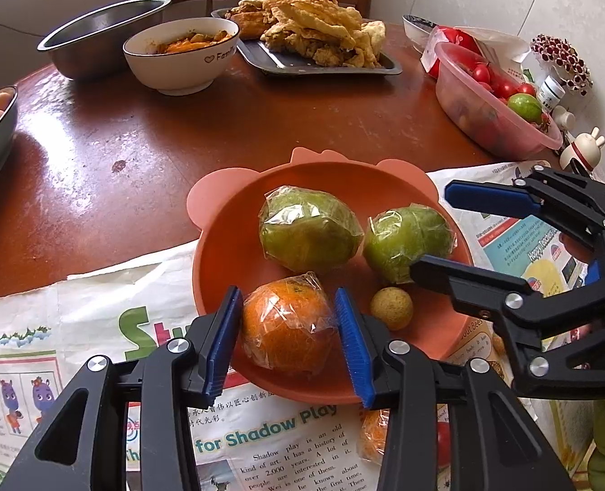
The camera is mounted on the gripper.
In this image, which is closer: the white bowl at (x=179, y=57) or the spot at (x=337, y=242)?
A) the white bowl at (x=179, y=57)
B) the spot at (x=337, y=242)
B) the spot at (x=337, y=242)

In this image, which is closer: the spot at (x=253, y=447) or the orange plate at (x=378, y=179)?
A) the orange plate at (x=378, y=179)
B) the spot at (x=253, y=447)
B) the spot at (x=253, y=447)

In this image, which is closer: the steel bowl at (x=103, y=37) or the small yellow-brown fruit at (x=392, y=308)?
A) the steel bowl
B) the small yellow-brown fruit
B) the small yellow-brown fruit

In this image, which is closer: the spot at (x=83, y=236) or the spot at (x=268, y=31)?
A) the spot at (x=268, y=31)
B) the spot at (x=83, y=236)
B) the spot at (x=83, y=236)

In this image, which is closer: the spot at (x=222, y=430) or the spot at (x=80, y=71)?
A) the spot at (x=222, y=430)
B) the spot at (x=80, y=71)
A) the spot at (x=222, y=430)

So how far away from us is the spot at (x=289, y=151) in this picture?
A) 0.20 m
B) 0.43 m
A) 0.20 m

